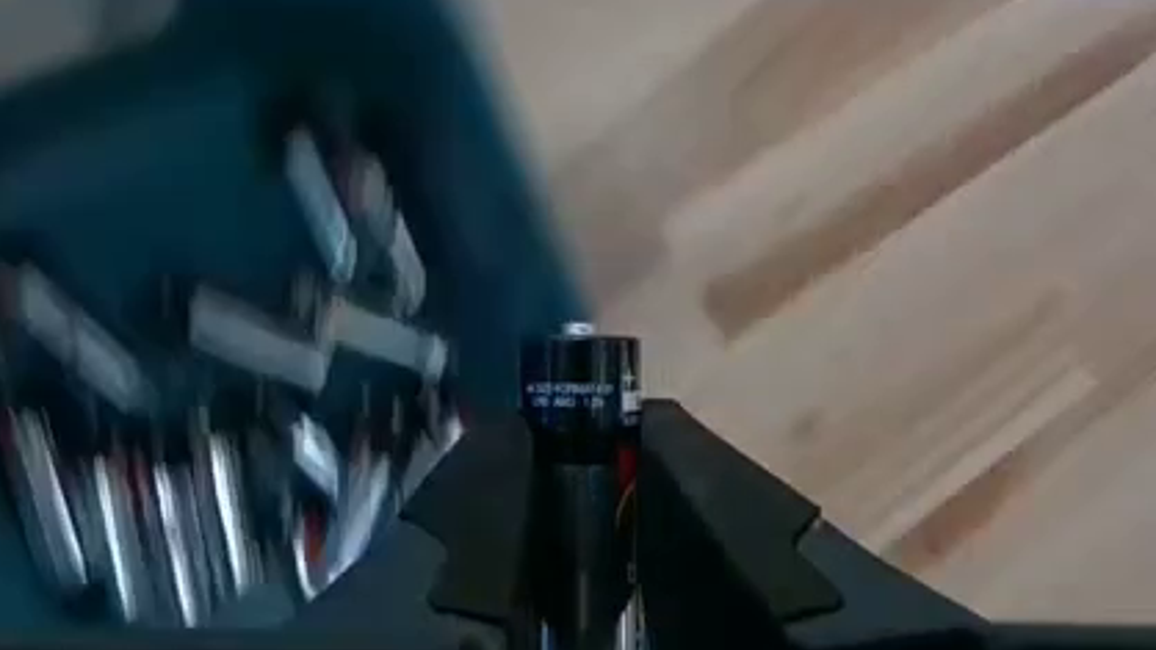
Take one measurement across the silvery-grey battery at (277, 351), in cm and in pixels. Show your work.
Real span ≈ 4.0 cm
Edges: (188, 312), (327, 374)
Span in pixels = √((327 − 188)² + (374 − 312)²) = 152 px
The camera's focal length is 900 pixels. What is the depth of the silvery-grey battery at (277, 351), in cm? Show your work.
Distance from the camera = focal length × real span ÷ span in pixels = 900 × 4.0 ÷ 152 = 23.7 cm
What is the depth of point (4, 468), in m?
0.218
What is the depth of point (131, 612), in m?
0.230
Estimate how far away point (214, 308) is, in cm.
23.6
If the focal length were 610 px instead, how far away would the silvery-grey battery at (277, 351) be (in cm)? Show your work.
Distance from the camera = focal length × real span ÷ span in pixels = 610 × 4.0 ÷ 152 = 16.1 cm
